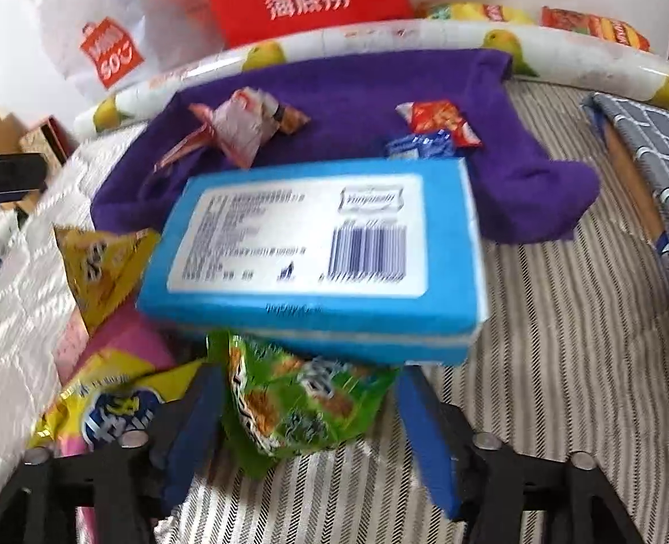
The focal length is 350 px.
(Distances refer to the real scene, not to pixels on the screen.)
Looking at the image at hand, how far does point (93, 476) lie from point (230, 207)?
0.136 meters

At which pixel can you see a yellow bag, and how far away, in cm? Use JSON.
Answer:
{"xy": [103, 258], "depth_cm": 16.3}

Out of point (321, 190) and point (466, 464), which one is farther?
point (321, 190)

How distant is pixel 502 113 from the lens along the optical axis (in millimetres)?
225

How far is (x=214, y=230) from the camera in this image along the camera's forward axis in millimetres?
161

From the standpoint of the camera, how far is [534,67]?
0.277 m

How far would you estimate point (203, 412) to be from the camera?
9.0 cm

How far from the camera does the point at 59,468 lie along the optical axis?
5.6cm

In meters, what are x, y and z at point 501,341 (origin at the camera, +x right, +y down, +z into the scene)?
(0.087, 0.035, 0.165)

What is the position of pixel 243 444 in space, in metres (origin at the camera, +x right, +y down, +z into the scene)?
(-0.040, 0.077, 0.141)

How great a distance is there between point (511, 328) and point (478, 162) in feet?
0.376

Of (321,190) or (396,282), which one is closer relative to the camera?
(396,282)

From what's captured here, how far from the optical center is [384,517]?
12.8 cm

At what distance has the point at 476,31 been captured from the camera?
26.9 centimetres

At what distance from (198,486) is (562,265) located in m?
0.239

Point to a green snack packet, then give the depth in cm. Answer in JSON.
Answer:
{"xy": [297, 406], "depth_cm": 12.8}

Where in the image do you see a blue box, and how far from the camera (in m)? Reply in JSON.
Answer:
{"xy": [320, 258], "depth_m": 0.141}

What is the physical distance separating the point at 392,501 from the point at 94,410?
12.8 centimetres

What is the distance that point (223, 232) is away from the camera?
0.521 ft

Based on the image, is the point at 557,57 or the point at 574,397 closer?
the point at 574,397
